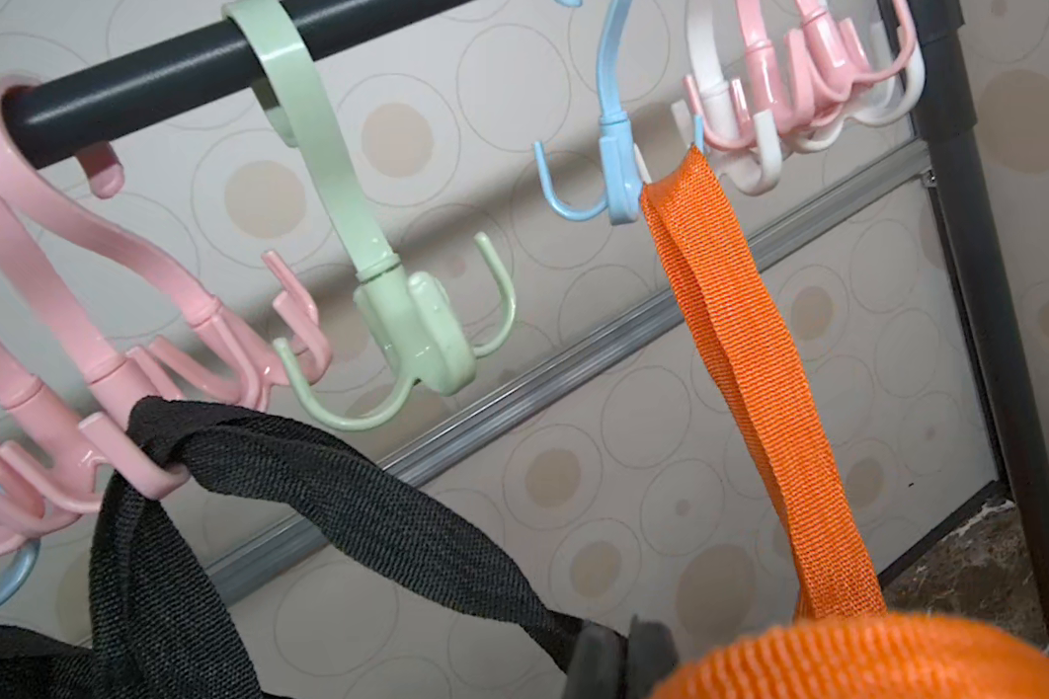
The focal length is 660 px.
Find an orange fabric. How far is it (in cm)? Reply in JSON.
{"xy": [731, 313], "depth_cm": 22.6}
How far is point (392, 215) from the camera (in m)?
0.570
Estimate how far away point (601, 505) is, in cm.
69.0
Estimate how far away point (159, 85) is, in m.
0.188
